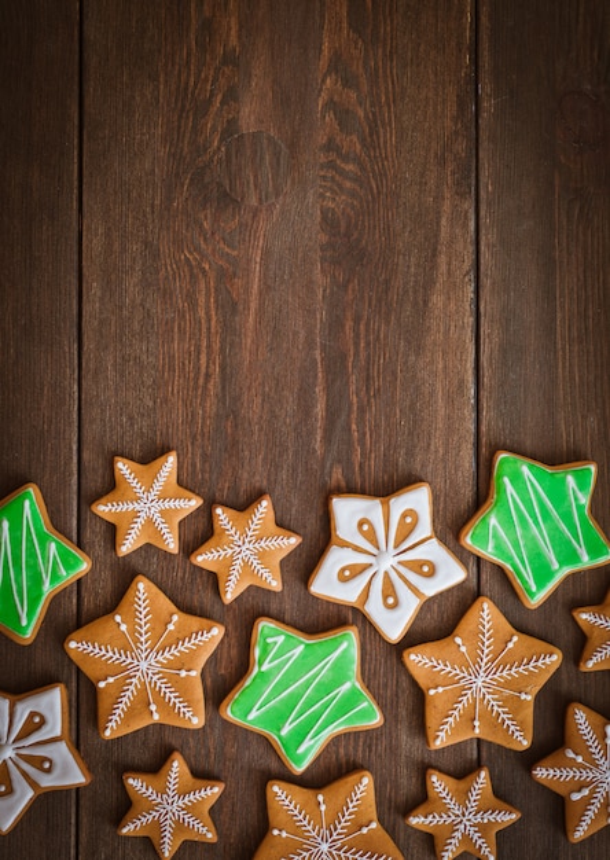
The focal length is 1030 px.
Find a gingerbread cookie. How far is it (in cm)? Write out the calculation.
Location: (301, 690)
Edges: (226, 698), (366, 688)
Span in the image = sqrt((366 - 226)**2 + (698 - 688)**2) = 140 px
Actual span ~ 7.0 cm
Distance from the camera = focal length * actual span / span in the image = 1030 * 7.0 / 140 = 51.5 cm
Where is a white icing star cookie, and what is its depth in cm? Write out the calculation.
Location: (385, 558)
Edges: (383, 636), (386, 496)
Span in the image = sqrt((386 - 383)**2 + (636 - 496)**2) = 140 px
Actual span ~ 7.0 cm
Distance from the camera = focal length * actual span / span in the image = 1030 * 7.0 / 140 = 51.5 cm
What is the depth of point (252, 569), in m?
0.512
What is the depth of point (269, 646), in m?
0.511
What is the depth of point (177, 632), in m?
0.513
